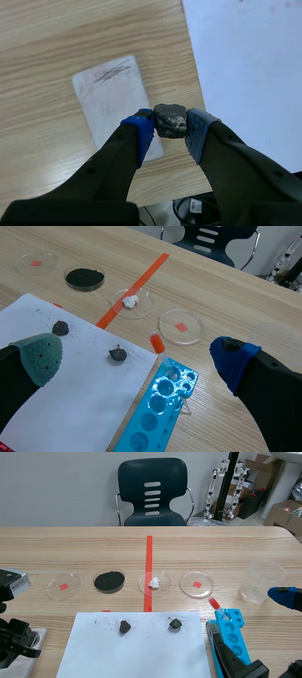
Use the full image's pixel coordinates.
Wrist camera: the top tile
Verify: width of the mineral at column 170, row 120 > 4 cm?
no
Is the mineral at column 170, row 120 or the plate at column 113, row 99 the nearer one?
the mineral
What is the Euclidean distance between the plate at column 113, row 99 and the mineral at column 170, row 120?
~6.7 cm
